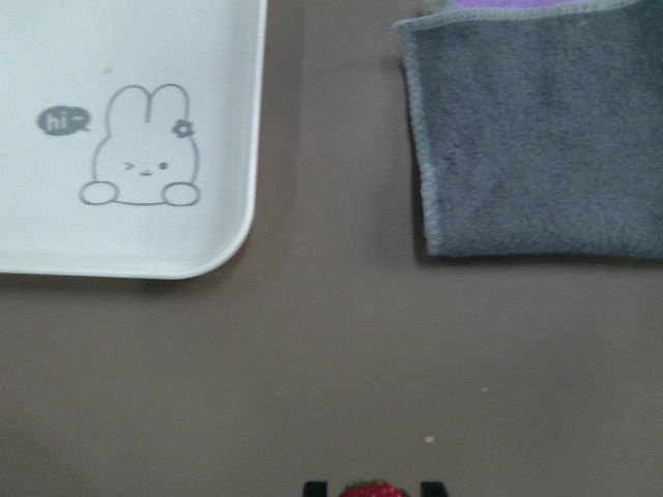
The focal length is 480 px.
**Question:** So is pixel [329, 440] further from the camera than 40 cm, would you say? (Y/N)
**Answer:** N

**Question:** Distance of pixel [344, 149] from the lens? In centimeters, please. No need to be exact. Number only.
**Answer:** 23

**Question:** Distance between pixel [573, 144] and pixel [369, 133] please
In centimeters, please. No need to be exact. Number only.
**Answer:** 9

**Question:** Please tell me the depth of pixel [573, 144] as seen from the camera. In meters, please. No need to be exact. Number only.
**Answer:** 0.21

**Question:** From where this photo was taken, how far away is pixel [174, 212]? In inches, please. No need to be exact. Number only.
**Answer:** 9

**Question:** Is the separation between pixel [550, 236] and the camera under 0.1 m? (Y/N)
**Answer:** N

